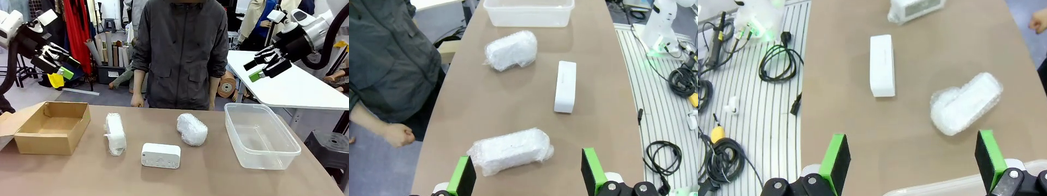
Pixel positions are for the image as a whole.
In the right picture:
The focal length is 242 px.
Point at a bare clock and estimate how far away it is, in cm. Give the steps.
Position in the image: (883, 64)
Edges: (880, 35), (883, 96)
Apparent size = √((883 − 880)² + (96 − 35)²) = 61 px
Real size ≈ 13.9 cm
Distance from the camera = focal length × real size / apparent size = 242 × 13.9 / 61 = 55.1 cm
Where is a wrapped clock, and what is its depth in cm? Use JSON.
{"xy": [967, 102], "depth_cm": 44.5}
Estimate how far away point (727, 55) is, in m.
0.780
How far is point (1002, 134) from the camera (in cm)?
49.4
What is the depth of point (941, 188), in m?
0.360
